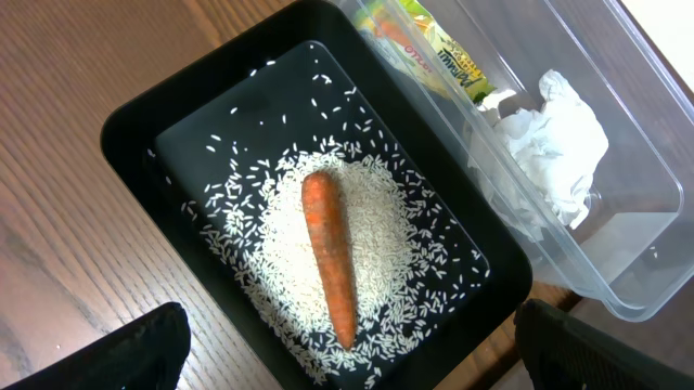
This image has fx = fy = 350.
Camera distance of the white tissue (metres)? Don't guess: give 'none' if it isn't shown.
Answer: Approx. 0.280 metres.
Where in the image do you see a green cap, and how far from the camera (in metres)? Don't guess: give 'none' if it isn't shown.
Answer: none
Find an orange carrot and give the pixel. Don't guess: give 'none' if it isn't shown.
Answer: (330,255)
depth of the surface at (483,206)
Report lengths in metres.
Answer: Approx. 0.258 metres.
